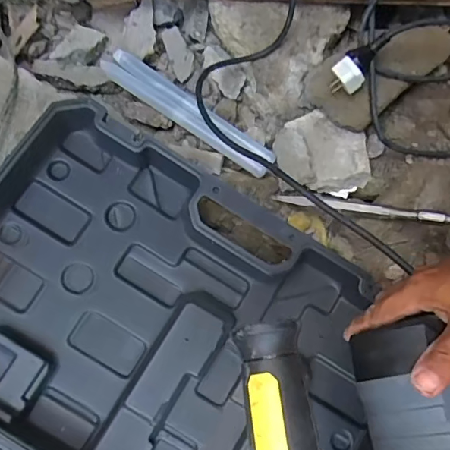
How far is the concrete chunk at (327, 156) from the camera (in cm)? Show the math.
Edge pixels: (273, 150), (367, 150)
Physical span ≈ 13.4 cm
Span in the image = 367 - 273 = 94 px
Focal length ≈ 490 px
Distance = focal length · physical span / span in the image = 490 · 13.4 / 94 = 69.9 cm
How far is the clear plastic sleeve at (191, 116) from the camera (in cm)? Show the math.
Edge pixels: (101, 59), (266, 171)
Physical span ≈ 29.7 cm
Span in the image = √((266 - 101)² + (171 - 59)²) = 199 px
Distance = focal length · physical span / span in the image = 490 · 29.7 / 199 = 73.1 cm
